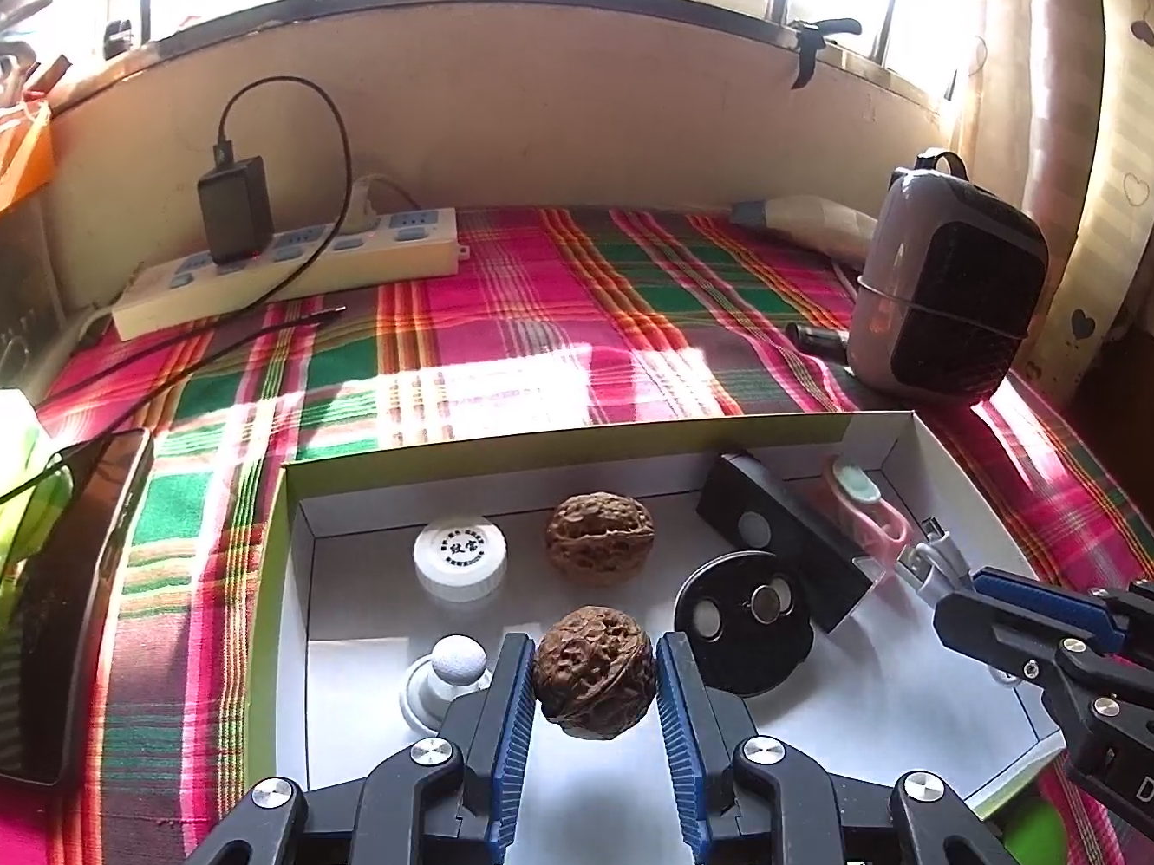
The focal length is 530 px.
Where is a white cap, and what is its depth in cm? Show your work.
Position in the image: (457, 555)
Edge pixels: (414, 559), (505, 559)
Apparent size = 505 - 414 = 91 px
True size ≈ 2.6 cm
Depth = focal length * true size / apparent size = 530 * 2.6 / 91 = 15.1 cm
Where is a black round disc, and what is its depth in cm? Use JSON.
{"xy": [741, 614], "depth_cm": 14.5}
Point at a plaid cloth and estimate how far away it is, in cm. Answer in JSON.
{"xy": [592, 316], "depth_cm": 28.8}
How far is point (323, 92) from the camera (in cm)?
27.9
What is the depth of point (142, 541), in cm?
15.5
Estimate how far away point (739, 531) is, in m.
0.18
